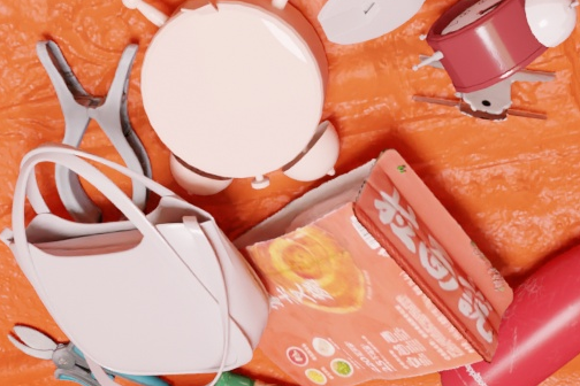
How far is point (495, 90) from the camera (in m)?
0.732
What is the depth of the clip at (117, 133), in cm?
81.2
